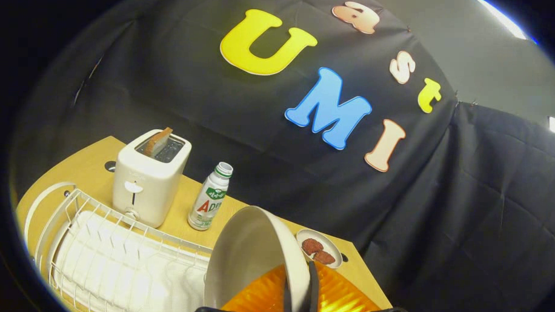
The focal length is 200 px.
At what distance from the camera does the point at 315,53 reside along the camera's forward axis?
70.0 cm

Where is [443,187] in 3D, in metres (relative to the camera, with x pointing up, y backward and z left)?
(-0.162, -0.812, -0.922)

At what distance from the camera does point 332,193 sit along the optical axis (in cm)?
89.5

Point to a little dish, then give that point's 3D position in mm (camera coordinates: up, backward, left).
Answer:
[319, 248], at (-341, -565, -131)

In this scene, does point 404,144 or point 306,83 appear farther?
point 404,144

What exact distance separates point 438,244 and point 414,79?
3.450ft

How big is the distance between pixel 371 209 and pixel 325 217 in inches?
11.25

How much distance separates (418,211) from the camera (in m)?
0.859

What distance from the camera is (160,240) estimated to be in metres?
0.319

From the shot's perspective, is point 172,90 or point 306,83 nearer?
point 172,90

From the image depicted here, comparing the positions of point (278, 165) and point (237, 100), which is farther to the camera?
point (278, 165)

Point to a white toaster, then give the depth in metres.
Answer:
(149, 179), 0.291 metres

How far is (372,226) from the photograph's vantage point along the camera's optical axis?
1.000 m

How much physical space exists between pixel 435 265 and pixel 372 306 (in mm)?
1020

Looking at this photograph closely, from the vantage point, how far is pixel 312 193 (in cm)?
87.4

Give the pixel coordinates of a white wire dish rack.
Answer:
(111, 263)

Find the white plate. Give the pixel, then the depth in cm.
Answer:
[251, 263], 18.4 cm

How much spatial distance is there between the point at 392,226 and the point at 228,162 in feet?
3.170

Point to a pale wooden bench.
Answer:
(93,169)

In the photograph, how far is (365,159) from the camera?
0.895 meters

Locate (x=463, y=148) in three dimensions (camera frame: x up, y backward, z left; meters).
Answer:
(0.115, -0.806, -1.102)

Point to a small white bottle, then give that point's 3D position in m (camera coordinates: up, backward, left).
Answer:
(209,197), at (-0.092, -0.381, 0.140)

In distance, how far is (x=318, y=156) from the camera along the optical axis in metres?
0.832
